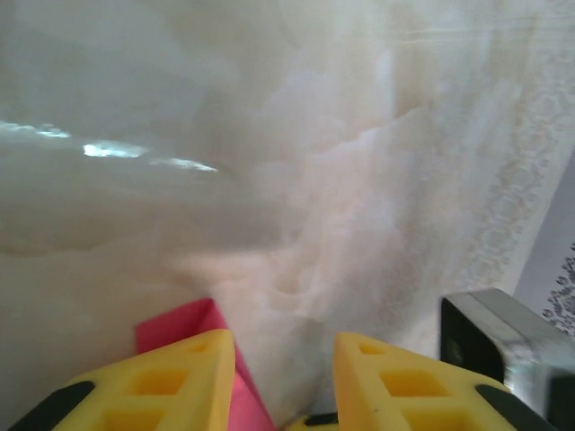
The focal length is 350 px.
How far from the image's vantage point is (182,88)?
0.072 m

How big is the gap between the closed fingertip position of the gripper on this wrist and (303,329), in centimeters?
4.4

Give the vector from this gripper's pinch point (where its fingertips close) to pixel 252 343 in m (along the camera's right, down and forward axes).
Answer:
(-0.011, 0.007, 0.022)

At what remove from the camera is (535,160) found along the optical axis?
0.336 meters

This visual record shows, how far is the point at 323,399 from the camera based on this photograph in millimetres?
171

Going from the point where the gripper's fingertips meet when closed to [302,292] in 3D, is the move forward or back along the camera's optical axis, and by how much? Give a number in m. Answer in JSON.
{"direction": "forward", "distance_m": 0.033}

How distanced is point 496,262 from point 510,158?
0.136 m

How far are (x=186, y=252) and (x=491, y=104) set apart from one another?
0.654ft

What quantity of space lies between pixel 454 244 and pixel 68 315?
0.754 feet

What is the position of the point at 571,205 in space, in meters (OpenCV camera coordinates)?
(0.461, -0.021, 0.555)

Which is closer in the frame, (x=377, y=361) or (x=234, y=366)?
(x=377, y=361)

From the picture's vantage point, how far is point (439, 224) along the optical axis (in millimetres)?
204

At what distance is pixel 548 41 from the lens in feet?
0.788

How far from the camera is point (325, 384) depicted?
0.544 feet

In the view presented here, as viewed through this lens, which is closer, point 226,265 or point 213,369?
point 213,369

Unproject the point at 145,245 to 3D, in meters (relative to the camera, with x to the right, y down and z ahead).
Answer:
(-0.030, 0.006, 0.078)

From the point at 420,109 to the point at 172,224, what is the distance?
0.375ft

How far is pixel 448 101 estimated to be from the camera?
6.30 inches

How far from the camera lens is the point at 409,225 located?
174 millimetres

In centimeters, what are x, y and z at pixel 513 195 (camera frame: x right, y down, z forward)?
(20.8, -2.1, 31.4)

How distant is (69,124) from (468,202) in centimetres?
23.2

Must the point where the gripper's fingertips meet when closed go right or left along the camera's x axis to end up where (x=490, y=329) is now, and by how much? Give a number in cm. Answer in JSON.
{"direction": "right", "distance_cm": 6.3}

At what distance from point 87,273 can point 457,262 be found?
253 millimetres

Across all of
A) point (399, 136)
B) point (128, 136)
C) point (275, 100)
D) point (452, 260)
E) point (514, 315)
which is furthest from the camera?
point (452, 260)

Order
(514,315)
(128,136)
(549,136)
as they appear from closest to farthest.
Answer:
(128,136)
(514,315)
(549,136)

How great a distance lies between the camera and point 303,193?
10.9 cm
